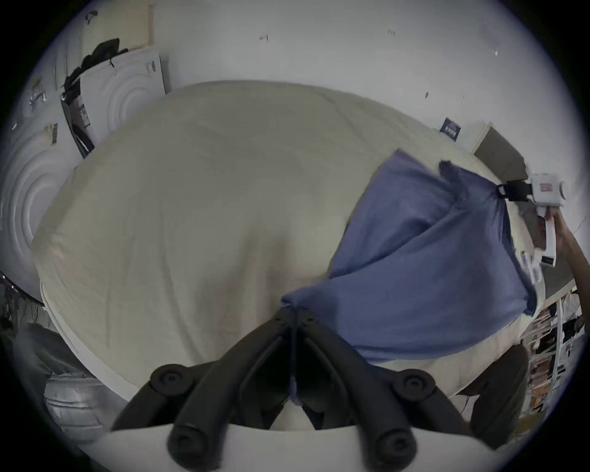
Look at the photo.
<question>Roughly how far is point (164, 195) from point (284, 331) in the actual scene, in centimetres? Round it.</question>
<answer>Roughly 21 centimetres</answer>
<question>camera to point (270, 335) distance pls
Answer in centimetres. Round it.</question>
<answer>Roughly 8 centimetres</answer>
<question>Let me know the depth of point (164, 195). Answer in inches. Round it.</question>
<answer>Roughly 7 inches</answer>
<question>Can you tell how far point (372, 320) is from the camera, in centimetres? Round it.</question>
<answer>Roughly 13 centimetres</answer>
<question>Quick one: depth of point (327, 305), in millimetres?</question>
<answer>Roughly 133 millimetres</answer>
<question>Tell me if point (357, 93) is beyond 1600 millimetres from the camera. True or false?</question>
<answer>False</answer>
